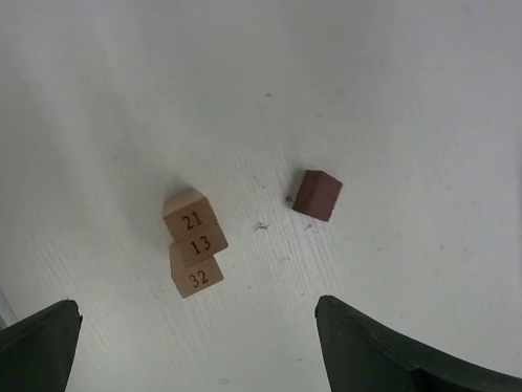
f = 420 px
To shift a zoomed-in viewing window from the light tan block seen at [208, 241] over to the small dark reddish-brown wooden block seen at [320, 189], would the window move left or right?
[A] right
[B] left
[A]

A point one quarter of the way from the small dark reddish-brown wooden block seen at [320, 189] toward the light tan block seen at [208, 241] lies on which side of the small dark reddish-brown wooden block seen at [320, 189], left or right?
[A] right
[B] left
[B]

